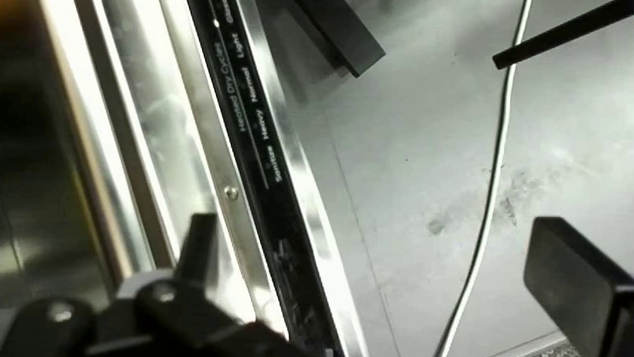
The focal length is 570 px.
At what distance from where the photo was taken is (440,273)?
1075mm

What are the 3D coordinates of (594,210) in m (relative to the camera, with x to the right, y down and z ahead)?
(0.541, 0.062, 1.169)

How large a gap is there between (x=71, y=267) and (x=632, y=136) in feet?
3.95

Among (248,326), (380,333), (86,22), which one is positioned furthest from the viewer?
(380,333)

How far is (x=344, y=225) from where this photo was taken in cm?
102.9

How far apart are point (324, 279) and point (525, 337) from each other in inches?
37.97

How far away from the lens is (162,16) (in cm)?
24.5

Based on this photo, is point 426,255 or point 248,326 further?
point 426,255

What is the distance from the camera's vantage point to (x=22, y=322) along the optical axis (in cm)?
9.9

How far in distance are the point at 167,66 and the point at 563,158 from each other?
1.06 metres

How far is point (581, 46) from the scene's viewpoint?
116.9 centimetres

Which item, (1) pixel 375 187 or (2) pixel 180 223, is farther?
(1) pixel 375 187

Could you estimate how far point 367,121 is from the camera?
3.428 ft

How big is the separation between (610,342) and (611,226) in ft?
3.83

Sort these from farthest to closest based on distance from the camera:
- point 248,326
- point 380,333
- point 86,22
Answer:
point 380,333, point 86,22, point 248,326

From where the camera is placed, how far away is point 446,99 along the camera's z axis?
108.6 cm

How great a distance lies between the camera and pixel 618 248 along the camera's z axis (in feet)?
3.87

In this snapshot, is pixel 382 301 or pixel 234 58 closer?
pixel 234 58

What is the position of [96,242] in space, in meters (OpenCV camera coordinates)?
(-0.096, 0.028, 0.240)

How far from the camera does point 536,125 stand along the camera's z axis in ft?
3.73

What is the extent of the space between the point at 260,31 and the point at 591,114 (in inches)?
41.67

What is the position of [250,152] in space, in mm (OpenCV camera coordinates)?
(-30, -12, 255)

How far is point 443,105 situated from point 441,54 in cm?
9.6
